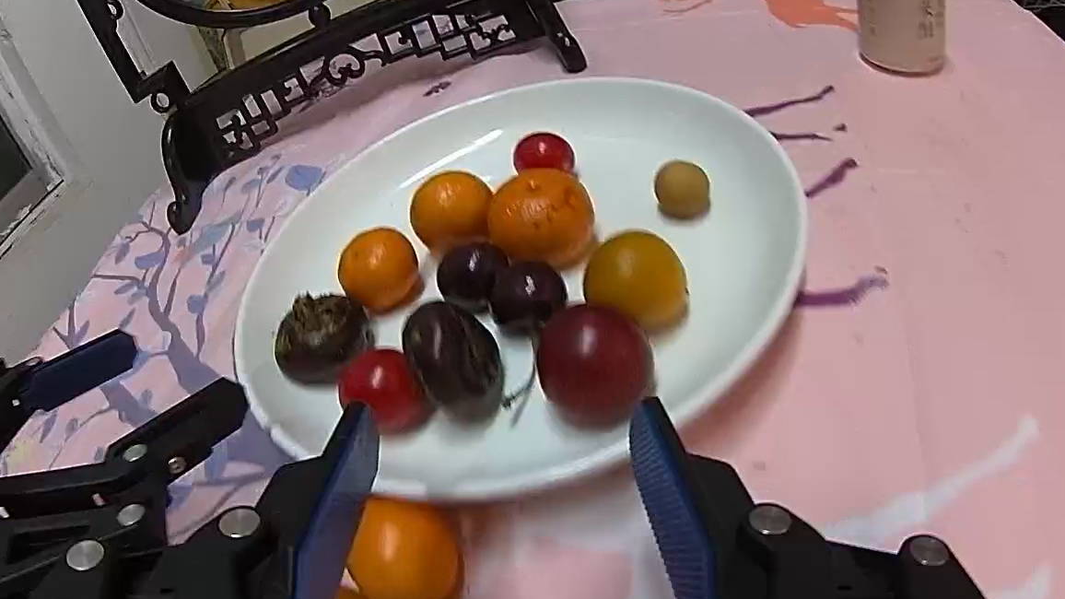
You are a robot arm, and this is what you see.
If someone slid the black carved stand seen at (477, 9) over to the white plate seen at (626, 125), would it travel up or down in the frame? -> Down.
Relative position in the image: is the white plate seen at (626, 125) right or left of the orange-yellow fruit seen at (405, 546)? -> Right.
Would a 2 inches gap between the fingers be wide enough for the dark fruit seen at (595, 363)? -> Yes.
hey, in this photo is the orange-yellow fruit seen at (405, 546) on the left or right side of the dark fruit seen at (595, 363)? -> Left.
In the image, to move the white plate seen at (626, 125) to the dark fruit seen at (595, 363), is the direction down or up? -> Down.
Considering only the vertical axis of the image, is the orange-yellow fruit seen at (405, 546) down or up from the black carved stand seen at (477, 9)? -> Down.
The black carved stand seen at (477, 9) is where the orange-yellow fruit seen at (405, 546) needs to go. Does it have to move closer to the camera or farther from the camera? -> Farther.
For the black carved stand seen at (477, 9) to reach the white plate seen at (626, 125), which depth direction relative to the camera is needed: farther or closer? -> Closer.
